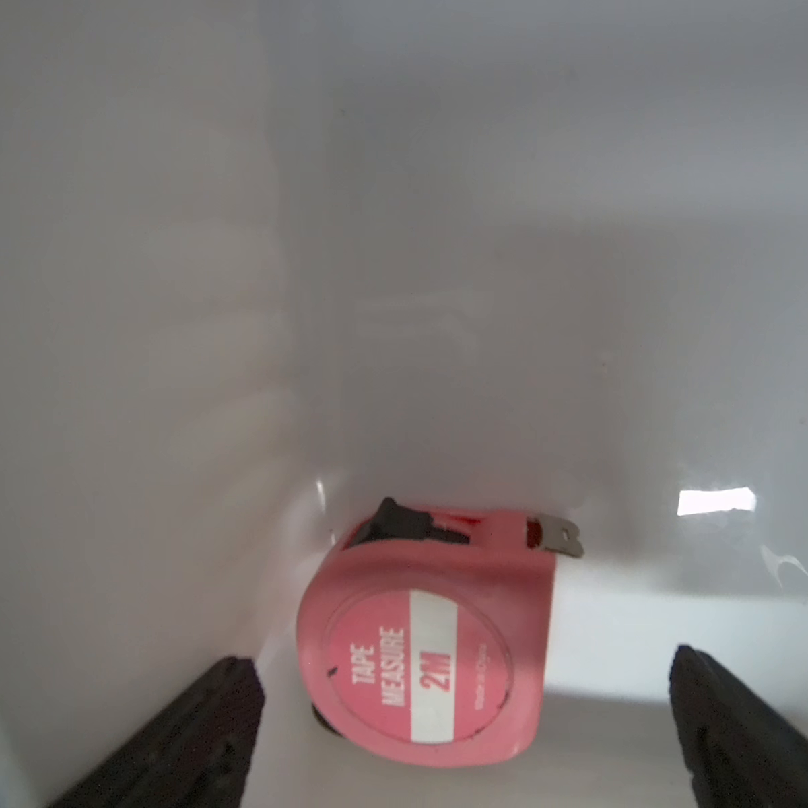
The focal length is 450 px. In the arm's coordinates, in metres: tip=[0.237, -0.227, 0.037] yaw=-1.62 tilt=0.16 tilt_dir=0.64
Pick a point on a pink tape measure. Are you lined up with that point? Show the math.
Pink tape measure: at (429, 596)
Spot straight below the gripper: (467, 666)
Error right in the picture ≈ -0.009 m
Error up in the picture ≈ 0.016 m
Picture right, in the arm's axes = (cos(yaw), sin(yaw)) = (cos(-1.62), sin(-1.62)) = (-0.049, -0.999)
Picture up, in the arm's axes = (-sin(yaw), cos(yaw)) = (0.999, -0.049)
Move = error right × picture right + error up × picture up = -0.009 × (-0.049, -0.999) + 0.016 × (0.999, -0.049) = (0.016, 0.008) m
Goal = tip + move = (0.237, -0.227) + (0.016, 0.008) = (0.253, -0.219) m
Length of the move = √(0.016² + 0.008²) = 0.018 m
Lined up (within 0.02 m)? 0.018 < 0.02, so yes
